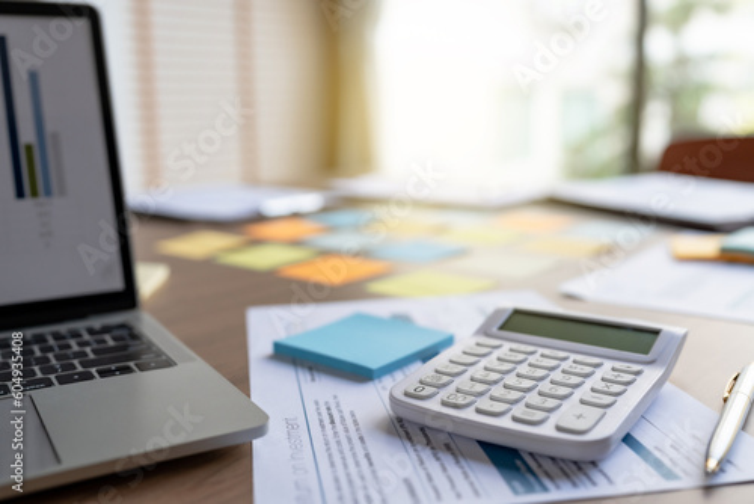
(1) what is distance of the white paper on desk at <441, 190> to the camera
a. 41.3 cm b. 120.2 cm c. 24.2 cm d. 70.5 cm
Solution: b. 120.2 cm
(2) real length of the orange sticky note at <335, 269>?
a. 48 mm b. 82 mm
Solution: b. 82 mm
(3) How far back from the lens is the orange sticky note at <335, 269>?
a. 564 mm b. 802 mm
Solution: b. 802 mm
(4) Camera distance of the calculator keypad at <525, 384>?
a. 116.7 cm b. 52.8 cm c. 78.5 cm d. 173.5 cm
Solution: b. 52.8 cm
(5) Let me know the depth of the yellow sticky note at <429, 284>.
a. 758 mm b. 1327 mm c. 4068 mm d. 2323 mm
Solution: a. 758 mm
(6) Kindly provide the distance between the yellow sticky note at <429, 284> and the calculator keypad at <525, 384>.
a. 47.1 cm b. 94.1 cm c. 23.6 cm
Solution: c. 23.6 cm
